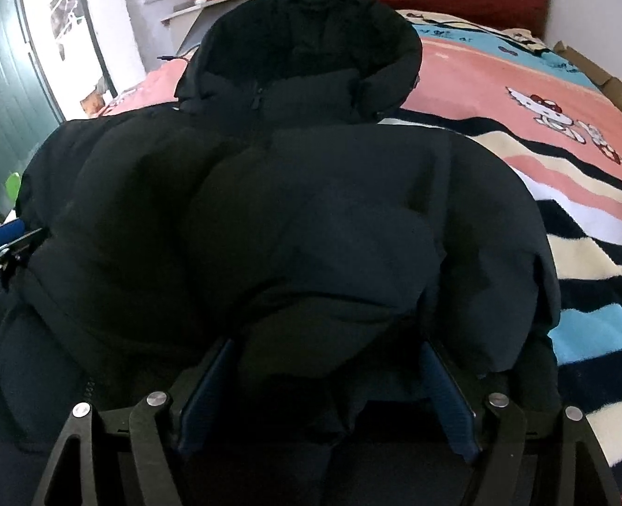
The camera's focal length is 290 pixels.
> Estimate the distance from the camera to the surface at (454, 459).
80 mm
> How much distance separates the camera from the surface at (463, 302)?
103 mm
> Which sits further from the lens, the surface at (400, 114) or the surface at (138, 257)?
the surface at (400, 114)
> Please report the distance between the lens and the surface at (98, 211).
114 mm
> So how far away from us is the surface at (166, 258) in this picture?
121 mm
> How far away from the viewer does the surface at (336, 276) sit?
105 mm
